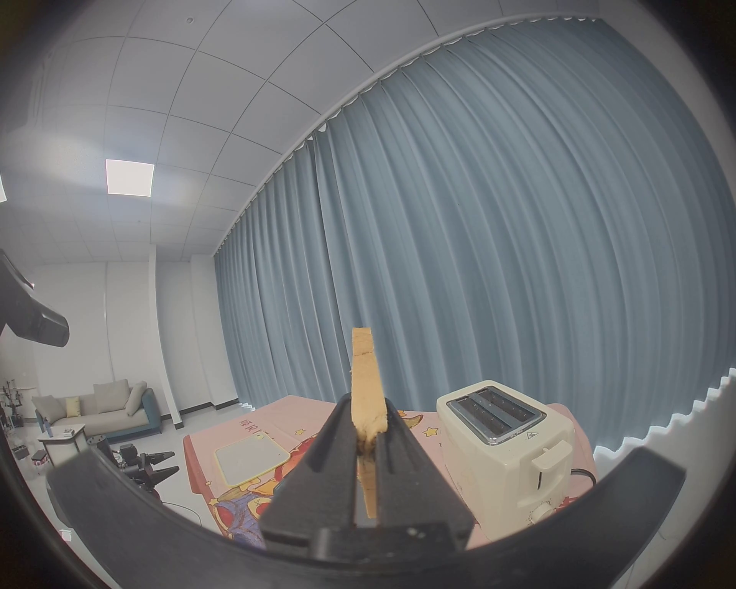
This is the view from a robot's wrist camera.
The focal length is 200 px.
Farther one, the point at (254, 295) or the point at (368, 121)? the point at (254, 295)
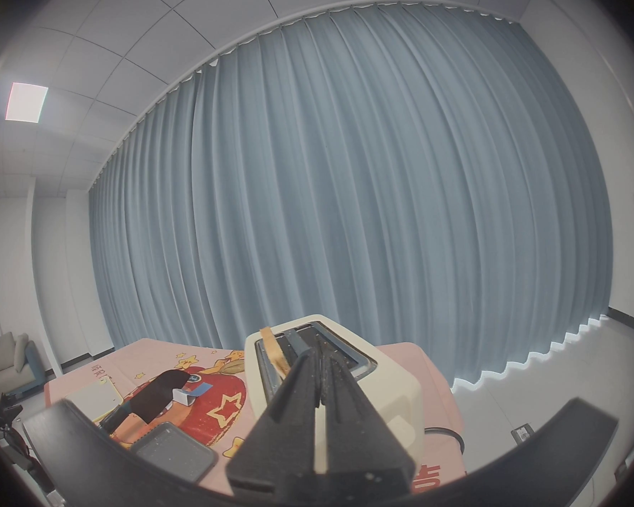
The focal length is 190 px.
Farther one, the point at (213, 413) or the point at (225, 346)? the point at (225, 346)
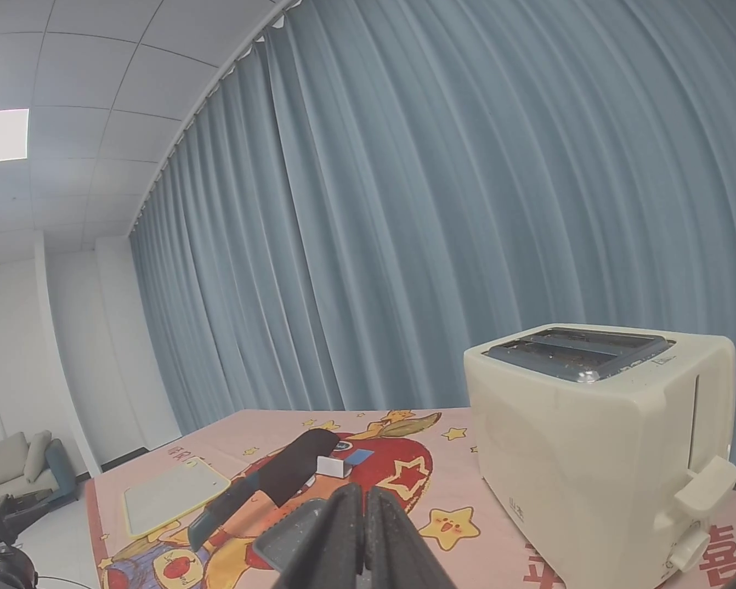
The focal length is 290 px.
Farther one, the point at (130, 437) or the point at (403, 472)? the point at (130, 437)
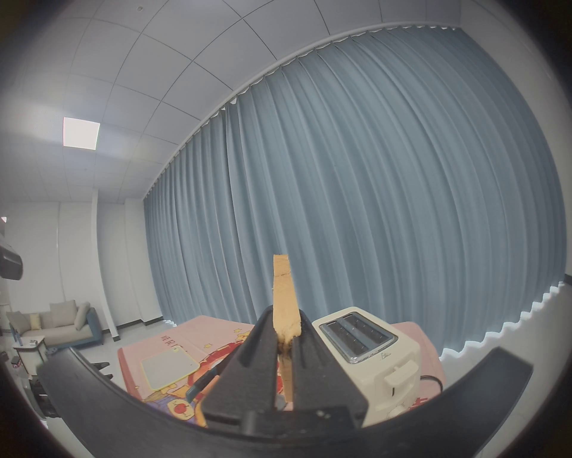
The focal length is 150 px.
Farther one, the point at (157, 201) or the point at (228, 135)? the point at (157, 201)
